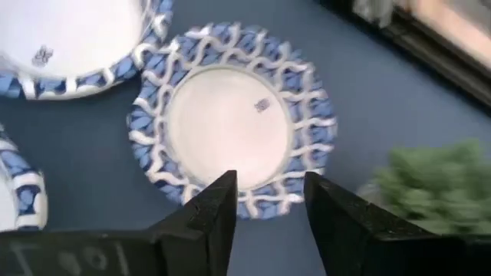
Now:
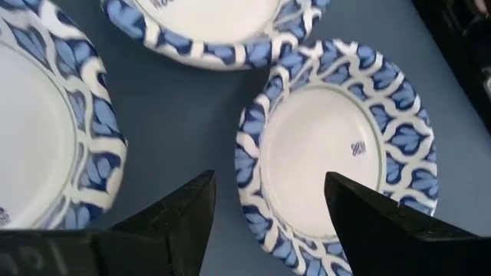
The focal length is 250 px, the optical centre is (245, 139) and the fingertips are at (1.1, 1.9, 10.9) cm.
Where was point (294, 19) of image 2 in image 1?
[147, 30]
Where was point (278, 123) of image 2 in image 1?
[177, 112]
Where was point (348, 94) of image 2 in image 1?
[229, 67]
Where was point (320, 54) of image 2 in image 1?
[176, 48]
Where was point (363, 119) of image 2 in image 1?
[254, 80]
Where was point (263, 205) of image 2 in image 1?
[171, 177]
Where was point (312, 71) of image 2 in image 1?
[181, 62]
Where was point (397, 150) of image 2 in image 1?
[289, 93]
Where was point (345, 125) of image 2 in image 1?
[241, 91]
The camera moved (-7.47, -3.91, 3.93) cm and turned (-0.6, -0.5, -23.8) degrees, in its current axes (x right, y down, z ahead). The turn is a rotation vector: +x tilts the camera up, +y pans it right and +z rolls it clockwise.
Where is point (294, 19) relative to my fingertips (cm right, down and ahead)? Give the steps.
In image 1: (147, 30)
Lens distortion: small
Without the rotation = (147, 30) rotated by (0.6, 0.5, 23.8) degrees = (202, -3)
Parallax in x = 202 - 294 = -92 px
Pixels from centre = 202 - 245 = -43 px
Depth = (focal length * move right - pixels from centre * move ahead) / parallax = (250 * (-7.47) - (-43) * 3.93) / (-92) = (-1867.5 - (-168.99)) / (-92) = -1698.51 / (-92) = 18.5 cm
Right of the camera = (x - centre x) * depth / focal length = (294 - 245) * 18.5 / 250 = 3.6 cm
Down from the camera = (y - centre y) * depth / focal length = (19 - 139) * 18.5 / 250 = -8.9 cm
From the fingertips = (right, down, depth) - fingertips = (3.6, -8.9, 18.5) - (1.1, 1.9, 10.9) = (2.5, -10.8, 7.6) cm
Would closing now pinch that exact spot? no
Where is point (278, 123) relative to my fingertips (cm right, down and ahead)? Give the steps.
In image 1: (177, 112)
Lens distortion: small
Without the rotation = (177, 112) rotated by (0.6, 0.5, 23.8) degrees = (196, 85)
Parallax in x = 196 - 278 = -82 px
Pixels from centre = 196 - 245 = -49 px
Depth = (focal length * move right - pixels from centre * move ahead) / parallax = (250 * (-7.47) - (-49) * 3.93) / (-82) = (-1867.5 - (-192.57)) / (-82) = -1674.93 / (-82) = 20.4 cm
Right of the camera = (x - centre x) * depth / focal length = (278 - 245) * 20.4 / 250 = 2.7 cm
Down from the camera = (y - centre y) * depth / focal length = (123 - 139) * 20.4 / 250 = -1.3 cm
From the fingertips = (right, down, depth) - fingertips = (2.7, -1.3, 20.4) - (1.1, 1.9, 10.9) = (1.6, -3.2, 9.5) cm
Would closing now pinch that exact spot? no
